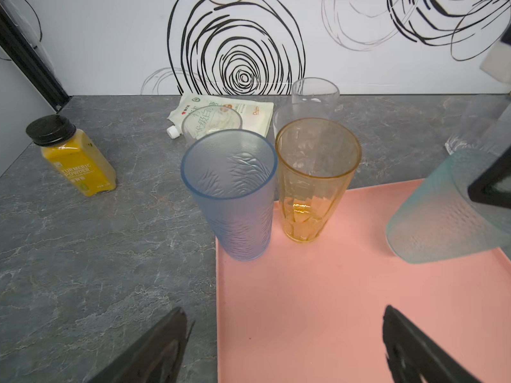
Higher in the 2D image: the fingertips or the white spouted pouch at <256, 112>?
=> the white spouted pouch at <256, 112>
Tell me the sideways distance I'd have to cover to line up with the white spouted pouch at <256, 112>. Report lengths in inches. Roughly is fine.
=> 2 inches left
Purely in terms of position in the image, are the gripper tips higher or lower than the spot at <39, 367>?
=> higher
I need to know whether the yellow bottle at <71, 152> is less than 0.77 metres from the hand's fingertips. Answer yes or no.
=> yes
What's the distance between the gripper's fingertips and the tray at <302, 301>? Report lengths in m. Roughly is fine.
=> approximately 0.18 metres
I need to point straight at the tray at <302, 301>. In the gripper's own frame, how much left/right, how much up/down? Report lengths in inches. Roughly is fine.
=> 1 inch right; 5 inches down
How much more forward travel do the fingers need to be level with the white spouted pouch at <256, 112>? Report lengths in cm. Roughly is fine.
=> approximately 41 centimetres
